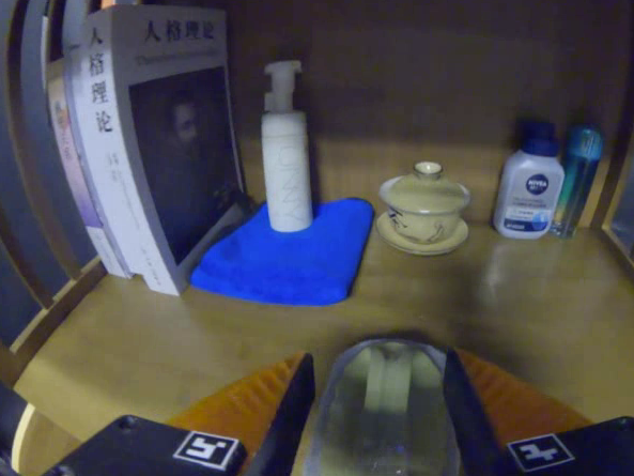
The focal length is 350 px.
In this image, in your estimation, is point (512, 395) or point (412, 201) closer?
point (512, 395)

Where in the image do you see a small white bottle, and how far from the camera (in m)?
[528, 190], 0.279 m

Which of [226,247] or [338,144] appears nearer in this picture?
[226,247]

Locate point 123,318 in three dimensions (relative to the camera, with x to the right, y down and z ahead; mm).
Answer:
(-175, 81, 260)

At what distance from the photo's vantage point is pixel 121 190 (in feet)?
0.763

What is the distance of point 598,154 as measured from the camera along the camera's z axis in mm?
242

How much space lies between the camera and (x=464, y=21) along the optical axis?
232 mm

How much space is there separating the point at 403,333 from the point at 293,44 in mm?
311

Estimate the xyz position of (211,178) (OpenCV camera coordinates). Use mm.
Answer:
(-108, -66, 328)

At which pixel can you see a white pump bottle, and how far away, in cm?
(285, 153), 31.0 cm

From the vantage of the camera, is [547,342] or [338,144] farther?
[338,144]

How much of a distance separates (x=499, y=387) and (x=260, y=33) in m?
0.373

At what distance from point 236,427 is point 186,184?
0.249 meters

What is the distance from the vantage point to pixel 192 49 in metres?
0.248

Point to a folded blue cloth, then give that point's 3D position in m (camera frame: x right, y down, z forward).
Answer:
(287,255), at (-0.026, 0.017, 0.296)

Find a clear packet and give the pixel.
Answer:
(384, 442)

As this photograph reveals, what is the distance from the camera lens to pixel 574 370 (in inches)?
6.55

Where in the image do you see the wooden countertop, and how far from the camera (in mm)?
[550, 313], 219 mm

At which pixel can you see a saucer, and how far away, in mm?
(424, 249), 294 mm

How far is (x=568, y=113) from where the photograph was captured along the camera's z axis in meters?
0.251

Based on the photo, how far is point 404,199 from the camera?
284 millimetres

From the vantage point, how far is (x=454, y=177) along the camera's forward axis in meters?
0.328

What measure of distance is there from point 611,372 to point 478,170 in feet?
0.838
